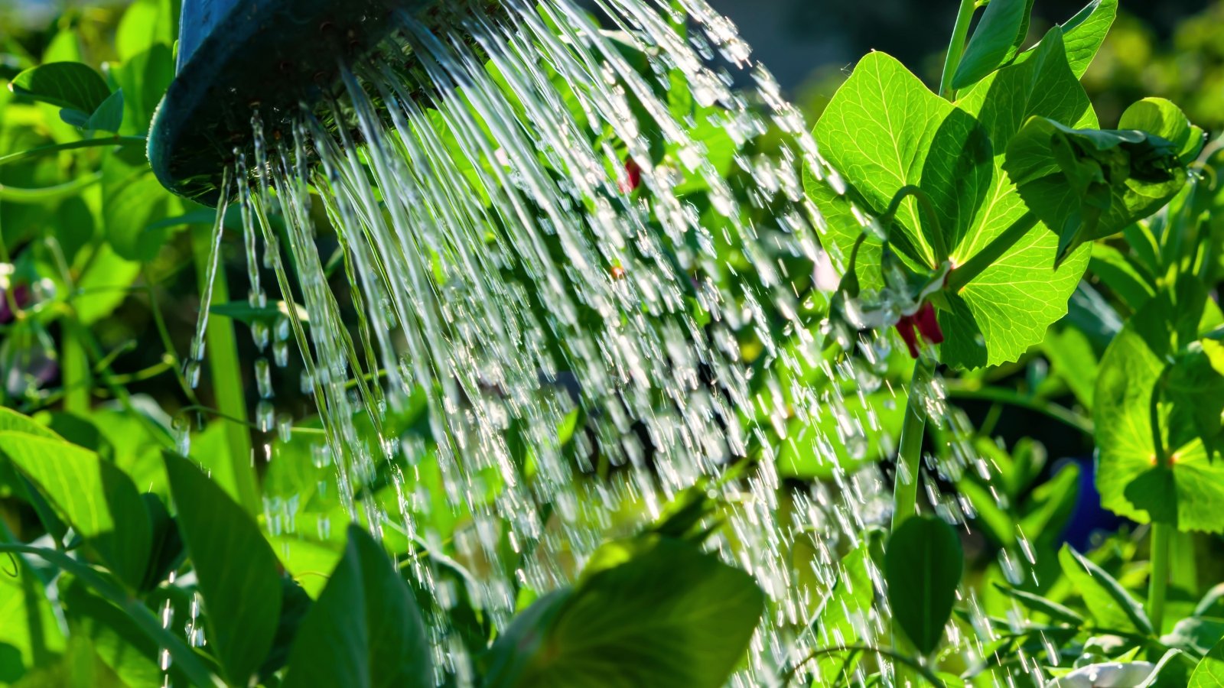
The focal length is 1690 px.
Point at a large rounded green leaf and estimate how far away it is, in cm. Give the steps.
Location: (958, 189)
Edges: (881, 54), (1023, 350)
Size in the image = sqrt((1023 - 881)^2 + (350 - 54)^2) = 328 px
Physical size: about 9.0 cm
Distance from the camera = focal length * physical size / size in the image = 1690 * 9.0 / 328 = 46.4 cm
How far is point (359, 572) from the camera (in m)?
0.31
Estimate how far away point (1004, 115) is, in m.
0.45
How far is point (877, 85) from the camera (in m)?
0.46
